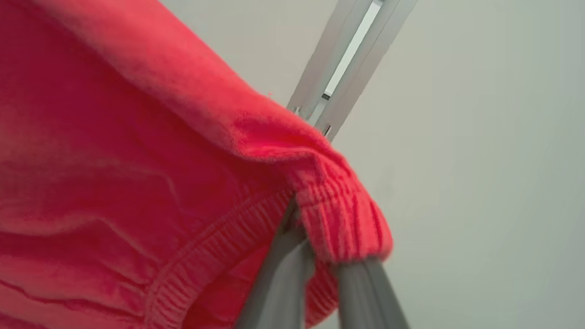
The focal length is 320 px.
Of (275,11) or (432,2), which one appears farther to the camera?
(275,11)

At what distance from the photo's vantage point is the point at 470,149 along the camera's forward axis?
41.3cm

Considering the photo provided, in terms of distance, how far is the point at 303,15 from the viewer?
394 mm

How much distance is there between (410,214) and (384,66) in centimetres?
22.1

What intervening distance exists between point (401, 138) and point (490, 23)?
0.173 meters

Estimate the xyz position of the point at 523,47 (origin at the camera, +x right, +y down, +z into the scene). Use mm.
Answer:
(278, -141, 355)

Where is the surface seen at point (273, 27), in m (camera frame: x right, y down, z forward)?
(-0.025, -0.179, 0.406)

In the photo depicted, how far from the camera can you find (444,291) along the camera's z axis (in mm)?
498

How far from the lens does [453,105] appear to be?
1.301 feet

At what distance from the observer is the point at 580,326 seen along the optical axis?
1.549 ft

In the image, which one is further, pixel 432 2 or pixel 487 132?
pixel 487 132

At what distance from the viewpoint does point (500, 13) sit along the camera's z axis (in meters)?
0.348

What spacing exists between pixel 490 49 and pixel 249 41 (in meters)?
0.305

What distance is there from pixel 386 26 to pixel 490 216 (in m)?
0.307

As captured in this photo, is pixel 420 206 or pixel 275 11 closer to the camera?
pixel 275 11

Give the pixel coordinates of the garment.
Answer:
[80,186]

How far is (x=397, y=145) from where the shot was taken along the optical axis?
1.415 ft

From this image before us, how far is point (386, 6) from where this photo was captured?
371 mm
